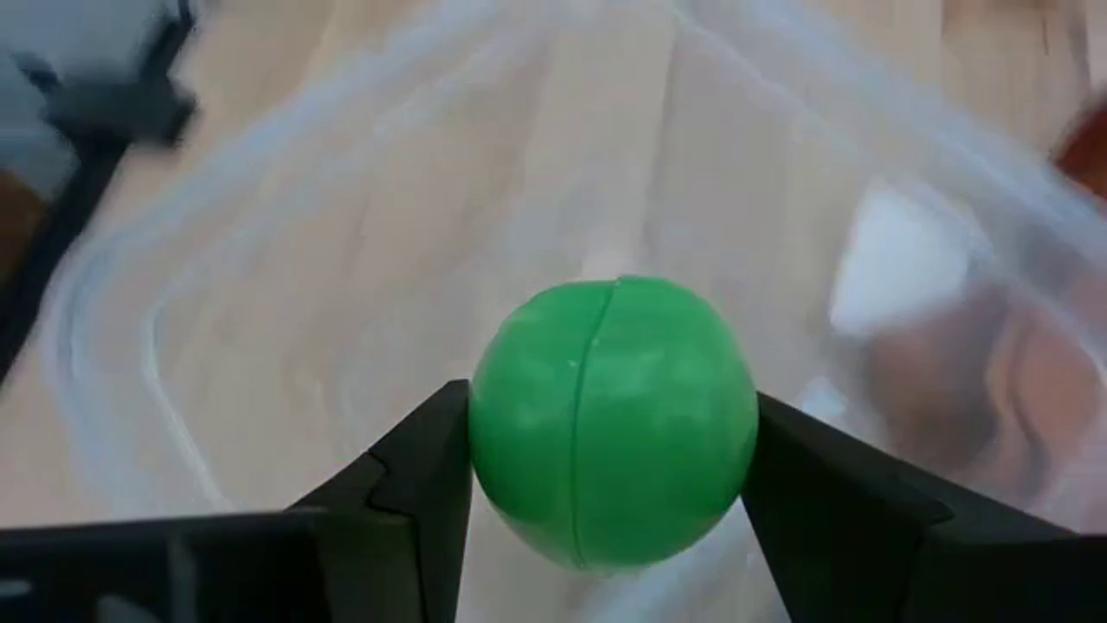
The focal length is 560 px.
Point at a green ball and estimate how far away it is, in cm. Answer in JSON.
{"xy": [609, 421], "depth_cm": 7.6}
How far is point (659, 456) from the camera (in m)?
0.076
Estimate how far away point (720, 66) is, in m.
0.203
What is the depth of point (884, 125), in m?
0.188
